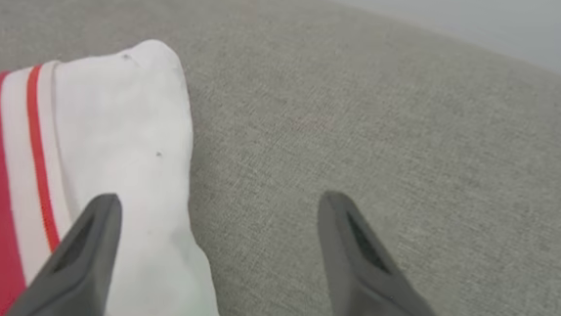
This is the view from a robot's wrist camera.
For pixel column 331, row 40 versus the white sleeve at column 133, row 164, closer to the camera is the white sleeve at column 133, row 164.
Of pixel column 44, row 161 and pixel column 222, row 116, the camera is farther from pixel column 222, row 116.
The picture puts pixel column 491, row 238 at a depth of 225 millimeters.
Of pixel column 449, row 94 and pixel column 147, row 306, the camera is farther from pixel column 449, row 94.
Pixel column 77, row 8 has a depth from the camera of 314 millimeters.
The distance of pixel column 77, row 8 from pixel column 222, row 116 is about 148 millimeters.
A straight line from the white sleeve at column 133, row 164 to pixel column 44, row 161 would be 28 millimeters long.
